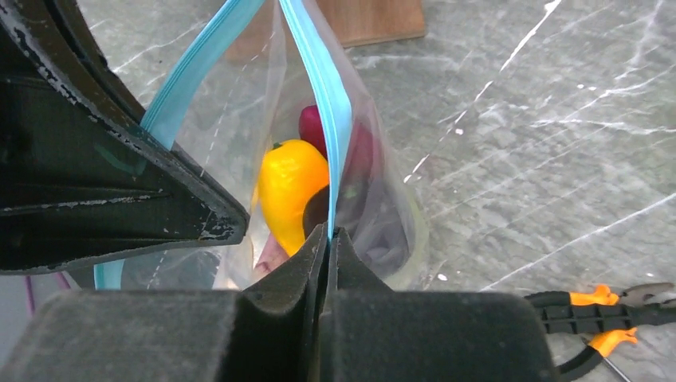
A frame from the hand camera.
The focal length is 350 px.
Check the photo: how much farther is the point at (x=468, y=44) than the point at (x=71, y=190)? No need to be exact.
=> Approximately 9 in.
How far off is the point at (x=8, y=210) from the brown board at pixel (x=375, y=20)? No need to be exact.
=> Approximately 14 in.
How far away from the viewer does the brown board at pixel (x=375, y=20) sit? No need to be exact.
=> Approximately 14 in.
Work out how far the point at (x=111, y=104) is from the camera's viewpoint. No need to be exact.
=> Approximately 4 in.
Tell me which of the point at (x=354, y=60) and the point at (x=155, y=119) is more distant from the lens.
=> The point at (x=354, y=60).
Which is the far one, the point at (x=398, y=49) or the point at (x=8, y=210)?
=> The point at (x=398, y=49).
